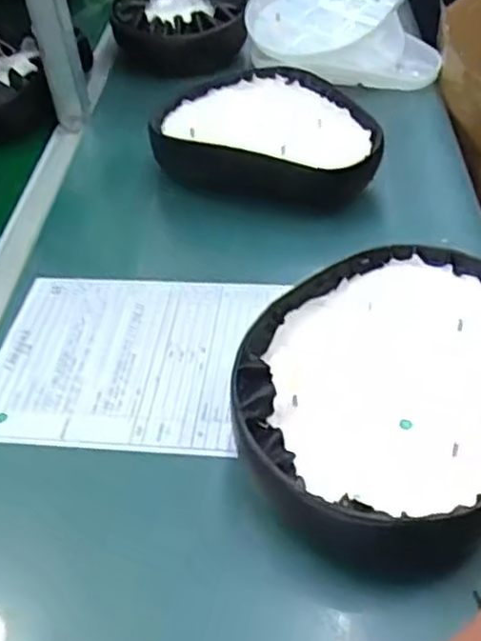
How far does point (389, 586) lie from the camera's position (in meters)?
0.491

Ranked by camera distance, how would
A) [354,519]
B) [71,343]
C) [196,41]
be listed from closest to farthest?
[354,519], [71,343], [196,41]

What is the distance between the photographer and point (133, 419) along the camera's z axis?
625mm

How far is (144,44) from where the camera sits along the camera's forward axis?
1.132 metres

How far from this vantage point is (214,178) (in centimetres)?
79.9

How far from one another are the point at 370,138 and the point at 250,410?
444 mm

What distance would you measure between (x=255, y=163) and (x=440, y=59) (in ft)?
1.541

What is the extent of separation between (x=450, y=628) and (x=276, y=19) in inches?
35.66

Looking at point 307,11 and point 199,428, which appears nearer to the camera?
point 199,428

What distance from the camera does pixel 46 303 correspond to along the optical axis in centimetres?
73.7

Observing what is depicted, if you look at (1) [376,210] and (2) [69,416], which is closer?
(2) [69,416]

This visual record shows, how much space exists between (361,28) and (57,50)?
0.448 metres

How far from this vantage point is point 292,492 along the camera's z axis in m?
0.492

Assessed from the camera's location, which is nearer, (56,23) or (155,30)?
(56,23)

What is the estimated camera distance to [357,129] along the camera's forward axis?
2.783 ft

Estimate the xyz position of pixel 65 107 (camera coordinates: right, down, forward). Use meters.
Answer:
(-0.250, -0.304, 1.016)

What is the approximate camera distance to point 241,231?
86.7 cm

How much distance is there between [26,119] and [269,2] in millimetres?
430

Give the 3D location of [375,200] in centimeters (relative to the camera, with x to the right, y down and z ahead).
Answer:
(15.6, -13.9, 83.7)

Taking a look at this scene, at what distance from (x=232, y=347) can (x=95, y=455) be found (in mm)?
159

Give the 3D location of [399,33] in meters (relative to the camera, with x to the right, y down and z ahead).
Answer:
(0.239, -0.430, 1.072)

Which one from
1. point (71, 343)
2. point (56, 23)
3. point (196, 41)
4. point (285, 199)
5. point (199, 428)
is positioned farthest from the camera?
point (196, 41)

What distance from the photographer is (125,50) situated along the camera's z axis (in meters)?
1.167
